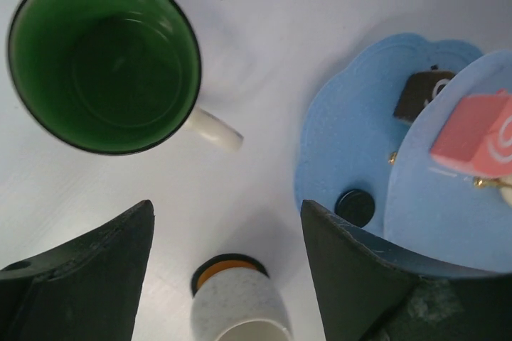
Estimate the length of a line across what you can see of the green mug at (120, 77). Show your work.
Real size ≈ 10.1 cm
Edges: (11, 77), (200, 77)
Size in pixels = 200 - 11 = 189 px
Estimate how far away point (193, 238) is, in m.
0.322
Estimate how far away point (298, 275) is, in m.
0.361
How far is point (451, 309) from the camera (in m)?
0.052
